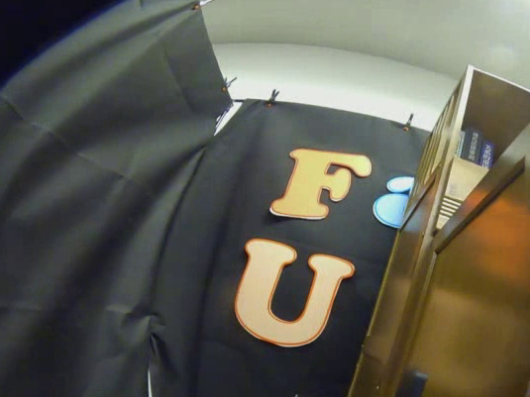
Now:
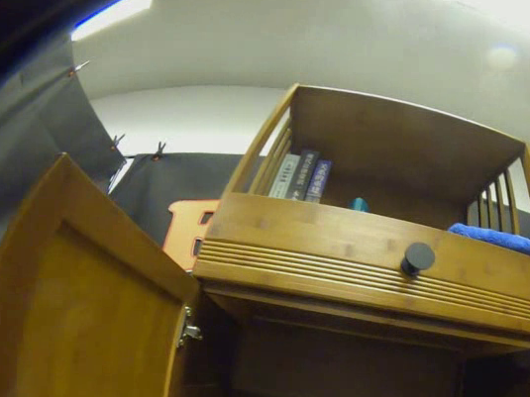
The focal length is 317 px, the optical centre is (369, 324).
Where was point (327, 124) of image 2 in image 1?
[494, 110]
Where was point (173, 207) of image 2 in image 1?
[296, 154]
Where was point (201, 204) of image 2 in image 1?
[327, 155]
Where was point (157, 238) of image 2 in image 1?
[278, 181]
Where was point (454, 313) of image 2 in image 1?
out of view
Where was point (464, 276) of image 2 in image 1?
out of view
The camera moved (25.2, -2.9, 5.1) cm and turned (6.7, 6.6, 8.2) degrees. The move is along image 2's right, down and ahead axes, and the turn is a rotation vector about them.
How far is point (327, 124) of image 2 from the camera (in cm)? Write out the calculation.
Same point in image 1: (494, 110)
Lens distortion: too large to triangulate
Estimated depth ≈ 66.6 cm
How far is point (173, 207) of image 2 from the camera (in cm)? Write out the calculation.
Same point in image 1: (296, 154)
Lens distortion: too large to triangulate
Estimated depth ≈ 90.3 cm
